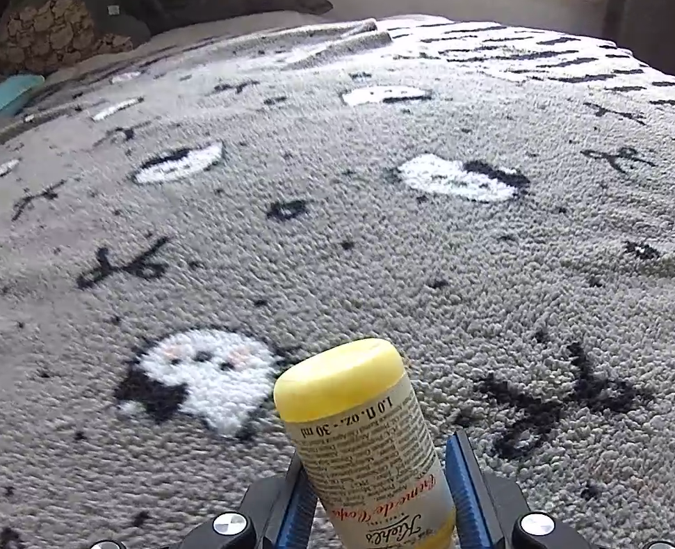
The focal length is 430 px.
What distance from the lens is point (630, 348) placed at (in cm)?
18.9

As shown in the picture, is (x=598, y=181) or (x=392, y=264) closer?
(x=392, y=264)

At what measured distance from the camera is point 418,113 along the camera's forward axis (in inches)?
15.87

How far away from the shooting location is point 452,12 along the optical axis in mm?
1161

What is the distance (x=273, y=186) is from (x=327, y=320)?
14.4 centimetres

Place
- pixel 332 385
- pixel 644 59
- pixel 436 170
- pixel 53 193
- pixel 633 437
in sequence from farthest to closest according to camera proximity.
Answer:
pixel 644 59, pixel 53 193, pixel 436 170, pixel 633 437, pixel 332 385

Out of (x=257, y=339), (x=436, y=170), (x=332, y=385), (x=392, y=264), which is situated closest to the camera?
(x=332, y=385)

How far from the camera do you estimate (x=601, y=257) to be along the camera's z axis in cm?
24.0

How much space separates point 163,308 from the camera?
9.73 inches

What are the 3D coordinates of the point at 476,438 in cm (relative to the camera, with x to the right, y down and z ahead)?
(6.0, 7.0, 16.8)

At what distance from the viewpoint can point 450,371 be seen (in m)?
0.19

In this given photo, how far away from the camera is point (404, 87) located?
1.541 feet

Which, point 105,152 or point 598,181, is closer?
point 598,181

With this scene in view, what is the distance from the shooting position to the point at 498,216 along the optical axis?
0.28m

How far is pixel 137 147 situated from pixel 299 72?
24.1 centimetres

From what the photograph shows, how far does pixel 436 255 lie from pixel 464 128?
0.19 m

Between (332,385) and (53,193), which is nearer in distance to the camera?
(332,385)

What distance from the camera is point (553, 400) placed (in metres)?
0.17

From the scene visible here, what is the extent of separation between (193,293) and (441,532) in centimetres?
20.8

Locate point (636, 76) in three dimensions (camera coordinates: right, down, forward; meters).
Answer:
(0.537, -0.400, 0.600)

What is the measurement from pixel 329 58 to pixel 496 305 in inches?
20.31

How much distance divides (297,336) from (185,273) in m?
0.10

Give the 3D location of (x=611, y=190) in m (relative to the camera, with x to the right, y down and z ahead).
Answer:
(0.222, -0.078, 0.299)
